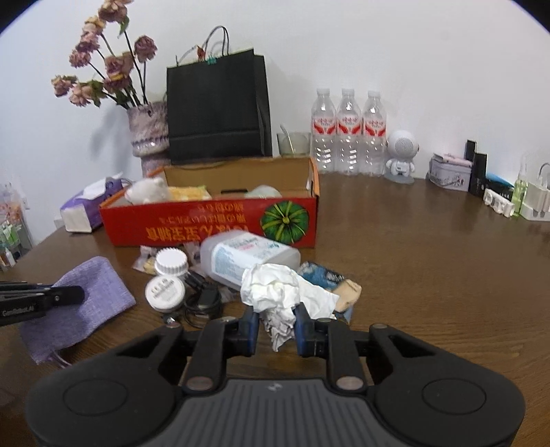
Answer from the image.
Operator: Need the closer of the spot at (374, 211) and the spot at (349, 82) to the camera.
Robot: spot at (374, 211)
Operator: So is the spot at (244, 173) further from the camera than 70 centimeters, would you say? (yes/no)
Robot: No
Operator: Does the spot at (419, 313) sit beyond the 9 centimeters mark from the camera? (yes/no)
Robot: Yes
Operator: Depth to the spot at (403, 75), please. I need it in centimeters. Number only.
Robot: 48.5
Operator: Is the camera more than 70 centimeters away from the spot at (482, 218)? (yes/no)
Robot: No
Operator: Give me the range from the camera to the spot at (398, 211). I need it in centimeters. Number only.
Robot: 42.0
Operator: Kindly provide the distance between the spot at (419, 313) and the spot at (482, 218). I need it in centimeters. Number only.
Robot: 34.6
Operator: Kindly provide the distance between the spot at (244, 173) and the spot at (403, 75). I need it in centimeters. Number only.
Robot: 48.8
